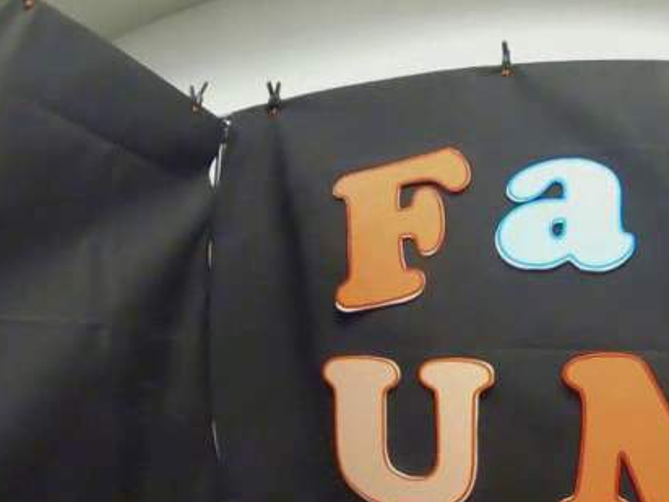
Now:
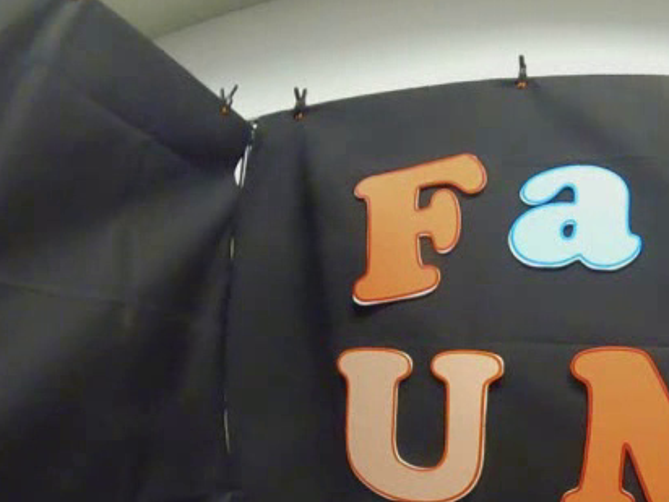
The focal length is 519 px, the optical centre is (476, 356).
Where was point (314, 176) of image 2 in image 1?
[291, 175]
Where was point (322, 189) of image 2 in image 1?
[300, 188]
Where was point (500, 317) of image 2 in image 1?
[489, 322]
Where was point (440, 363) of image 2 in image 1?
[429, 371]
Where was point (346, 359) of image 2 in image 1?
[332, 368]
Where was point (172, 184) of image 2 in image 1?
[143, 192]
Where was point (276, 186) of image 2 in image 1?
[253, 186]
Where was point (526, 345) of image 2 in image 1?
[517, 351]
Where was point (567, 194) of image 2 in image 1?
[556, 189]
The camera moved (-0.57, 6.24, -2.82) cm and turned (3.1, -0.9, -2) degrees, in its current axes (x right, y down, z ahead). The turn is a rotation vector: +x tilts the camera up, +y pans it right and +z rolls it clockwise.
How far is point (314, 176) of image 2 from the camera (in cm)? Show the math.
Match in image 1: (291, 175)
Lens distortion: too large to triangulate
Estimated depth ~ 113.5 cm
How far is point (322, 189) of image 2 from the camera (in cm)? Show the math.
Match in image 1: (300, 188)
Lens distortion: too large to triangulate
Estimated depth ~ 111.8 cm
